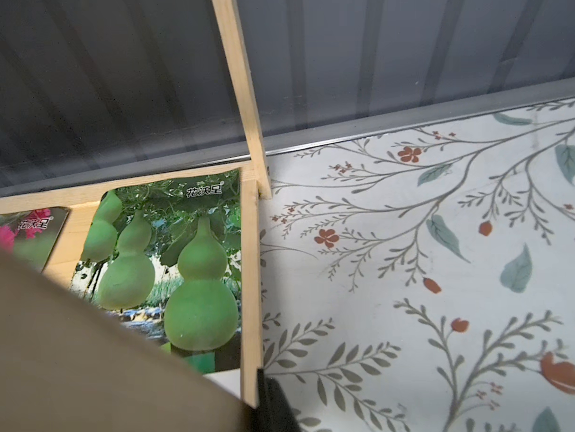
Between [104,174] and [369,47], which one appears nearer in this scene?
[369,47]

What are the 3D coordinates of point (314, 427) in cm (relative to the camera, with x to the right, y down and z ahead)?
(1.3, 10.2, 17.1)

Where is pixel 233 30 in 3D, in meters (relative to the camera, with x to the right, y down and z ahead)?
(-0.028, -0.088, 0.159)

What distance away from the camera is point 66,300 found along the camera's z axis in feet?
0.109

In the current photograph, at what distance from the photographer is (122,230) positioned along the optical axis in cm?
22.2

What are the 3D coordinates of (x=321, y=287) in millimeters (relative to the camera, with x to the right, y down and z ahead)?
(19, 43, 212)

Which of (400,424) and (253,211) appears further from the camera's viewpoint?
(253,211)

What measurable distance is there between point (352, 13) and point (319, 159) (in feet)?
0.338

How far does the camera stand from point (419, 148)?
26.7 cm

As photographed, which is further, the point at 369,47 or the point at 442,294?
the point at 369,47

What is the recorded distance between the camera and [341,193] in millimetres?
251

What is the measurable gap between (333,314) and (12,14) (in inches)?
12.19

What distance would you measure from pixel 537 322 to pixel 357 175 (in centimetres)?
13.0

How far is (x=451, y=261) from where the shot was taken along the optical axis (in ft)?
0.706

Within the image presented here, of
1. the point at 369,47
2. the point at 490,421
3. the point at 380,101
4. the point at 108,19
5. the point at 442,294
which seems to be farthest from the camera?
the point at 380,101

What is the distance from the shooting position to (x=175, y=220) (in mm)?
220

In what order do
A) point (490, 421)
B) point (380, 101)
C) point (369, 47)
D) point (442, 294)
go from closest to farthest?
point (490, 421)
point (442, 294)
point (369, 47)
point (380, 101)

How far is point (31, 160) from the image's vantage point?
311 millimetres

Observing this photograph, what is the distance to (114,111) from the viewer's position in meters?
0.283

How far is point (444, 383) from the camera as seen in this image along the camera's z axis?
0.589ft

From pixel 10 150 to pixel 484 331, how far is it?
1.426ft

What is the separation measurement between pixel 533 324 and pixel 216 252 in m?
0.176

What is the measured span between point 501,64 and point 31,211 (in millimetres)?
417
